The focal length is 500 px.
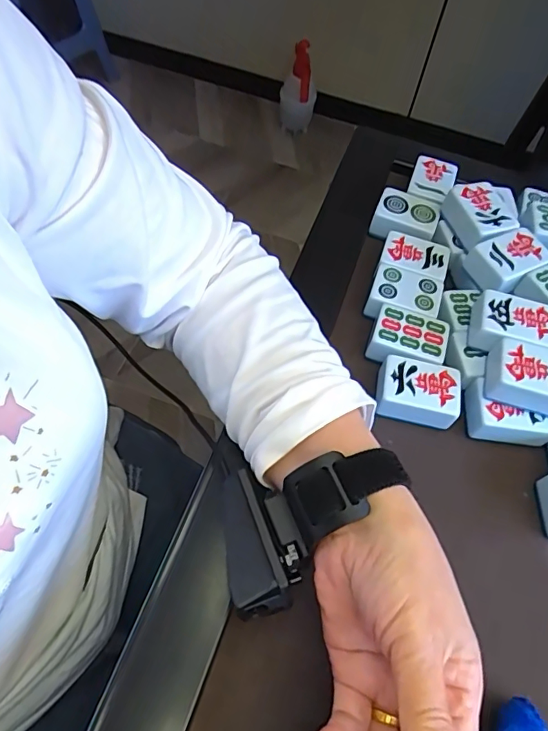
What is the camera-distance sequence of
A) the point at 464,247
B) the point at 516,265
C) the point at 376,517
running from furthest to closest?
1. the point at 464,247
2. the point at 516,265
3. the point at 376,517

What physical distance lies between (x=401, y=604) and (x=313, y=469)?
0.231ft

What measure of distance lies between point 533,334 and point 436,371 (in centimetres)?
6.9

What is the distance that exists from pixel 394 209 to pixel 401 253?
0.165 ft

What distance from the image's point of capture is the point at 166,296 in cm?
28.5

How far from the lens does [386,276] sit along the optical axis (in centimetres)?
38.4

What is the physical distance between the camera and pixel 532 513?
32.6 cm

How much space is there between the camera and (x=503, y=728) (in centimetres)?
24.2

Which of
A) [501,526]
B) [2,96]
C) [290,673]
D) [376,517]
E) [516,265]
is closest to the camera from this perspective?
[2,96]

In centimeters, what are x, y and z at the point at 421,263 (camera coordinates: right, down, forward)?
(11.7, -8.1, 39.4)

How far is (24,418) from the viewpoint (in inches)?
8.31

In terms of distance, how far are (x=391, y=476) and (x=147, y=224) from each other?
175mm

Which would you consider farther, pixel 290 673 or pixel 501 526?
pixel 501 526

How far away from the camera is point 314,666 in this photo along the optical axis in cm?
27.2

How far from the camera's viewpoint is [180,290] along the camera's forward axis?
0.292 metres

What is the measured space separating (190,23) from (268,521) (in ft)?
4.866

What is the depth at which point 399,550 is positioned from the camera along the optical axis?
22.0 centimetres

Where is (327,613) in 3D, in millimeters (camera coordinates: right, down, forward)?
(26, 119, 239)

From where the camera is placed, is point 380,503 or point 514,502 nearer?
point 380,503

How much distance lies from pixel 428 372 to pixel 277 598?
18.3 cm

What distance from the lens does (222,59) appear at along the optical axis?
1.484 meters

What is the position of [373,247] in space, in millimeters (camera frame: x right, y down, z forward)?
(89, -106, 447)
